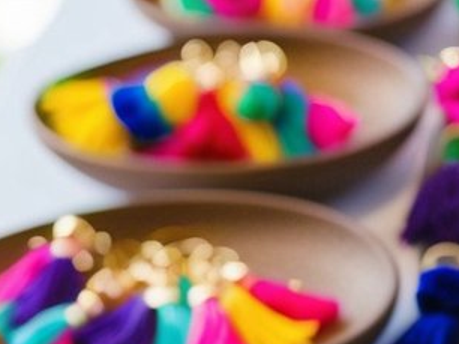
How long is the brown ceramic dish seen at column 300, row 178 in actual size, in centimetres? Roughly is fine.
I make the brown ceramic dish seen at column 300, row 178 about 14 cm.
